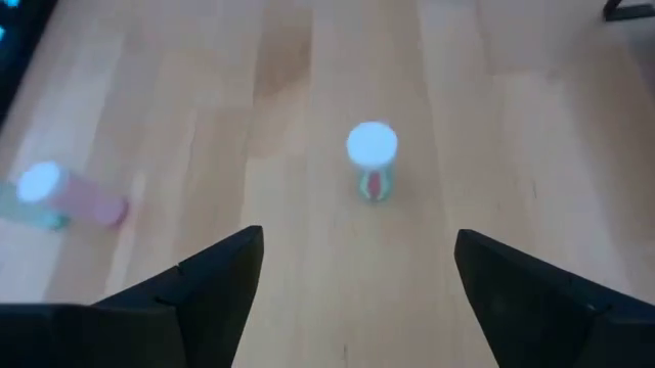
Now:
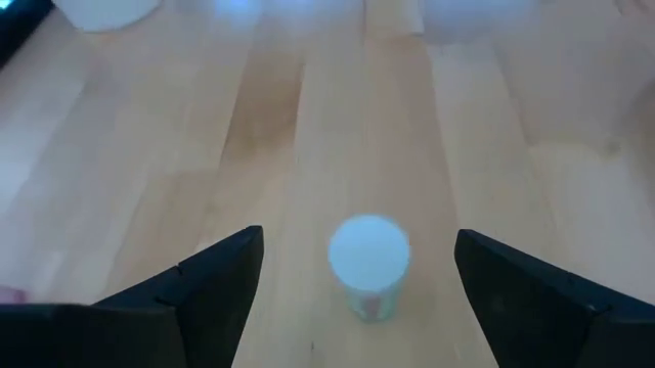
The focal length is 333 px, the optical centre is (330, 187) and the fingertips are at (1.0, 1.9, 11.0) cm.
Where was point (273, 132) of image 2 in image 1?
[292, 75]
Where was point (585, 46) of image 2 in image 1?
out of view
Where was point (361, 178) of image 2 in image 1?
[363, 105]
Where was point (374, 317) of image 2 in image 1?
[376, 198]
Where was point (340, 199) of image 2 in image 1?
[348, 119]
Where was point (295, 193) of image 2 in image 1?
[313, 122]
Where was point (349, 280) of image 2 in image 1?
[359, 159]
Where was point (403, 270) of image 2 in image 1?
[395, 153]
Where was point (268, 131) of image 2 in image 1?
[288, 75]
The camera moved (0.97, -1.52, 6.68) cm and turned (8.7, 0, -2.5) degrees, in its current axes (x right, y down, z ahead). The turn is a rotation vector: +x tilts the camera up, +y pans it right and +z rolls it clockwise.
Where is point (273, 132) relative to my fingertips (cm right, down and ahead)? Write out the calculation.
Match in image 1: (292, 75)
Lens distortion: small
Without the rotation = (292, 75) rotated by (-8.7, 0, 2.5) degrees = (297, 127)
Disparity in x = 297 - 273 = 24 px
Pixels from centre = 297 - 330 = -33 px
Depth = (focal length * move right - pixels from centre * move ahead) / disparity = (333 * 0.97 - (-33) * 6.68) / 24 = (323.01 - (-220.44)) / 24 = 543.45 / 24 = 22.6 cm
Right of the camera = (x - centre x) * depth / focal length = (273 - 330) * 22.6 / 333 = -3.9 cm
Down from the camera = (y - centre y) * depth / focal length = (132 - 187) * 22.6 / 333 = -3.7 cm
Offset = (right, down, depth) - fingertips = (-3.9, -3.7, 22.6) - (1.0, 1.9, 11.0) = (-4.9, -5.6, 11.6) cm
If I closed now, would that point be between the fingertips? no
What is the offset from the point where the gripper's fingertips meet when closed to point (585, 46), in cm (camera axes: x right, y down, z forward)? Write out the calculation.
Match in image 1: out of view, so can't triangulate
Depth ~ 23.0 cm
Right of the camera ~ 17.9 cm
Down from the camera ~ -9.9 cm
Offset = (right, down, depth) - fingertips = (17.9, -9.9, 23.0) - (1.0, 1.9, 11.0) = (16.9, -11.8, 12.0) cm
If I closed now, would that point be between the fingertips? no
